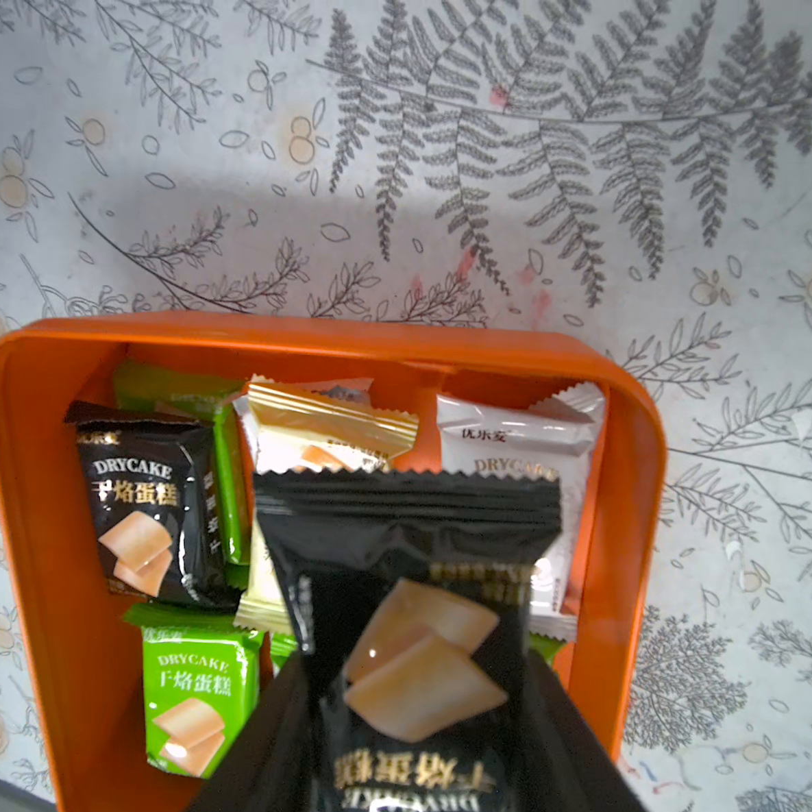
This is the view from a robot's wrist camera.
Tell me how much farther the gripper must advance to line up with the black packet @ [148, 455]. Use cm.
Approximately 6.9 centimetres

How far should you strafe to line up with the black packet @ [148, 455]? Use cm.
Left by 9.0 centimetres

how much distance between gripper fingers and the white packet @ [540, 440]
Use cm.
Approximately 7.7 centimetres

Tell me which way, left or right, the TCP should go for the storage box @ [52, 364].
Left

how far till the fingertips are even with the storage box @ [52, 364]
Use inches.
Approximately 2.8 inches

